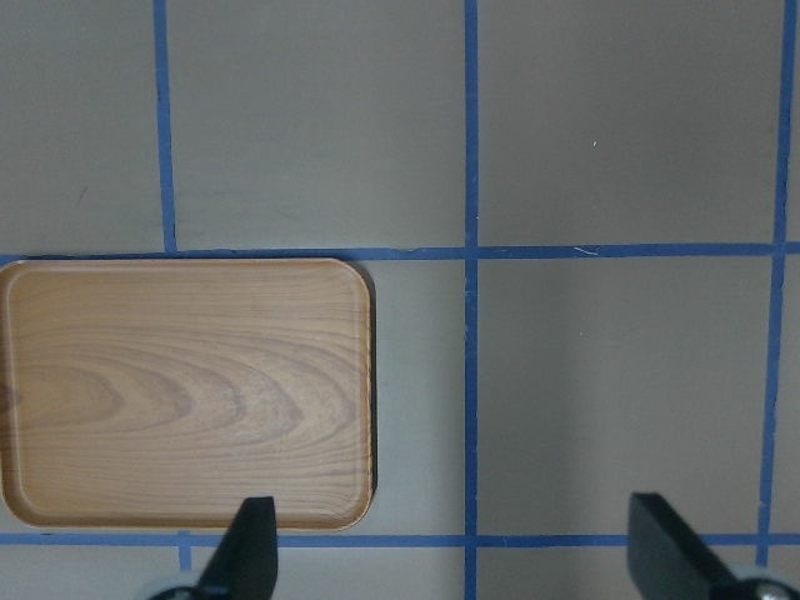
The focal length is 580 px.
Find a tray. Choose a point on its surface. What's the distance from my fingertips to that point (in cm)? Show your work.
Where the fingertips would meet: pixel (448, 510), depth ≈ 16.0 cm
Tray: pixel (189, 394), depth ≈ 48.1 cm
Forward = object depth - fingertip depth = 48.1 - 16.0 = 32.1 cm
Right of the fingertips ≈ -19.0 cm
Down from the fingertips ≈ 1.9 cm
Straight-line distance = sqrt(forward^2 + right^2 + down^2) = sqrt(32.1^2 + (-19.0)^2 + 1.9^2) = 37.3 cm
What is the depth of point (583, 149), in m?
0.457
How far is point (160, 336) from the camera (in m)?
0.477
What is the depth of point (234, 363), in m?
0.478
